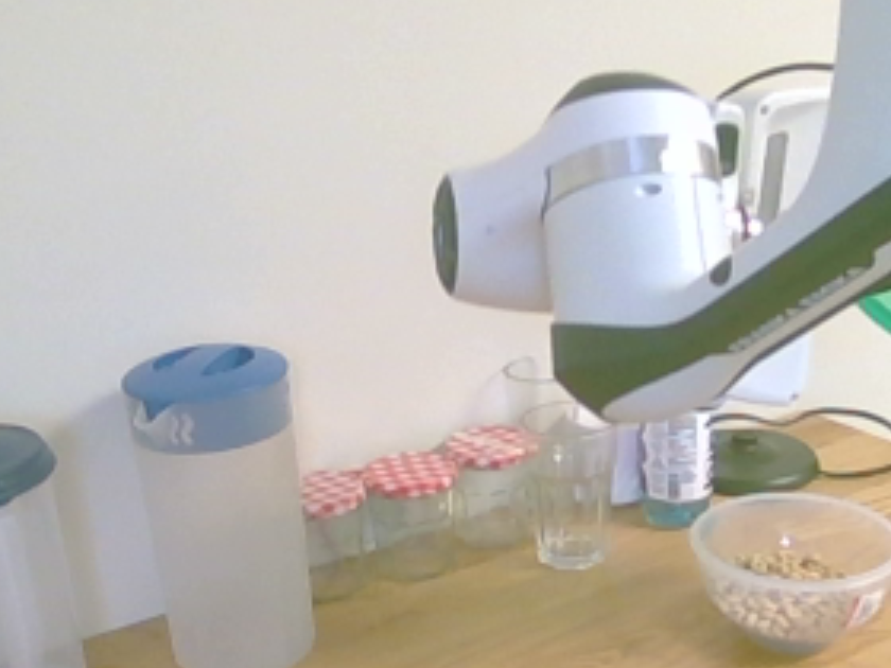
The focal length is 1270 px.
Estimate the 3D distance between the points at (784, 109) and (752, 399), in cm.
18.0
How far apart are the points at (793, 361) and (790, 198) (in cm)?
10.4
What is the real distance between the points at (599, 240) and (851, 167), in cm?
15.3
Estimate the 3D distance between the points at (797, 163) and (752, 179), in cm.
4.0
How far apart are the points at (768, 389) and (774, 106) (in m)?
0.18
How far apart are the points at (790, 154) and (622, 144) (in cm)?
19.0
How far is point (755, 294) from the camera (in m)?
0.56
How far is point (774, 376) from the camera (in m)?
0.82
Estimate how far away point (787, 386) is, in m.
0.82
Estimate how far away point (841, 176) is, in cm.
51.0
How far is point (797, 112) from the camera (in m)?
0.76
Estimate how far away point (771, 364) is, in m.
0.81
